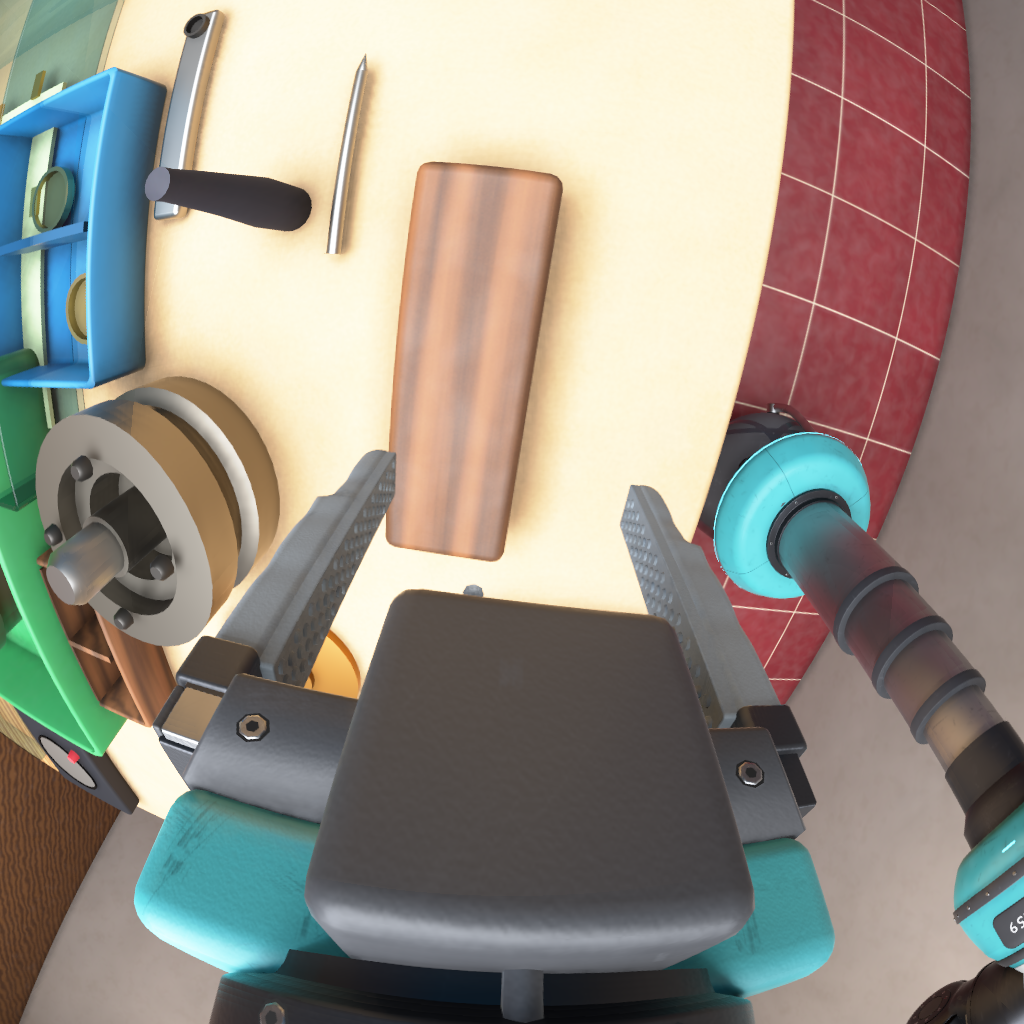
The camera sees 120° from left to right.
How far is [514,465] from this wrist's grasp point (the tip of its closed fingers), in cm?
19.3

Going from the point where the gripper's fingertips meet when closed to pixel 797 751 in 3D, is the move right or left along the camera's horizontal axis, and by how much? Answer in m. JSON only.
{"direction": "right", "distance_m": 0.052}

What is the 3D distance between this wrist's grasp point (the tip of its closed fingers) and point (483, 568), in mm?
307

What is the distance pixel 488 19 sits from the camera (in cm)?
24.7

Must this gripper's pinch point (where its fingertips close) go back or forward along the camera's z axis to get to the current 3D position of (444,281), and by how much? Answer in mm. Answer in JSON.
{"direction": "forward", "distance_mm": 131}

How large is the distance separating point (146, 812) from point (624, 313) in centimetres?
296.1

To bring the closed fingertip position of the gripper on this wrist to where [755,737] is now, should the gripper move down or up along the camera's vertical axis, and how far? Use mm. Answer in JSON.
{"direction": "down", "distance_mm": 42}

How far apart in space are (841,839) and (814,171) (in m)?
1.878

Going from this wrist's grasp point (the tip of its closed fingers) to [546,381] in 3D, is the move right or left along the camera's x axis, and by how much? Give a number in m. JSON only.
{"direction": "right", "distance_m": 0.028}

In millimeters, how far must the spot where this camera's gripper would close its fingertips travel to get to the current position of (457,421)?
187

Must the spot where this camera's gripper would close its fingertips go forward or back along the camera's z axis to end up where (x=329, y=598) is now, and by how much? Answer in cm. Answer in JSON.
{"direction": "back", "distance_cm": 6.5}

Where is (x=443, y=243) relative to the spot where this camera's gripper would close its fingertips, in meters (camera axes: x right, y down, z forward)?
(-0.045, -0.169, 0.119)

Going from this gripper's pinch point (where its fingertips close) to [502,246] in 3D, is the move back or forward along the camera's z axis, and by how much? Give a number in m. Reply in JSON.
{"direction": "forward", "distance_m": 0.119}

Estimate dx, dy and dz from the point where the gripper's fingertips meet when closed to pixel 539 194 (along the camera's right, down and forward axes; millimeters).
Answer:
(18, -198, 102)

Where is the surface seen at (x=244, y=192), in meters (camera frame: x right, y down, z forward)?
(-0.173, -0.207, 0.236)

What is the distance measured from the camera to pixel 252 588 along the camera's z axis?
0.090 m

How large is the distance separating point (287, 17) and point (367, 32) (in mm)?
88

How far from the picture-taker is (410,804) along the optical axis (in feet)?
0.094

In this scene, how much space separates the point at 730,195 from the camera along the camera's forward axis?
0.306m

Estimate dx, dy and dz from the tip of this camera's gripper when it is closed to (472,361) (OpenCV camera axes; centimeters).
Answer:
(-2.7, -9.5, 15.5)
